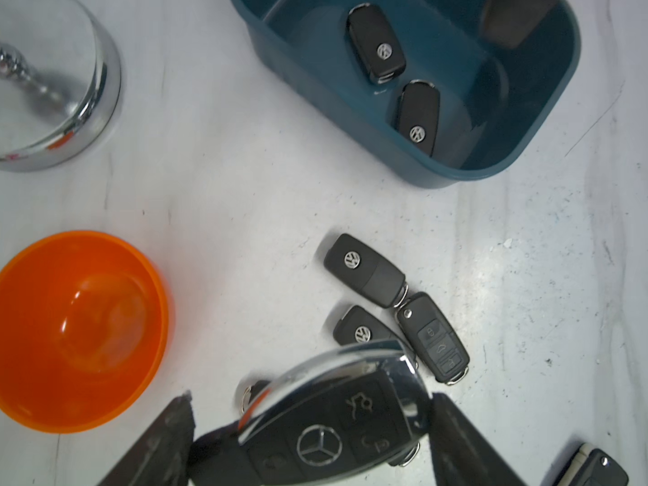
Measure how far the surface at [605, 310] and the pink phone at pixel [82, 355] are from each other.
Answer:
No pink phone in view, so I can't say.
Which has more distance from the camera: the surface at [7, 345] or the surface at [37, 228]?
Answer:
The surface at [37, 228] is deeper.
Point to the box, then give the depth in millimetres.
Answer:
[446, 170], 203 millimetres
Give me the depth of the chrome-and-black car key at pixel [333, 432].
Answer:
The camera is 84 millimetres from the chrome-and-black car key at pixel [333, 432].
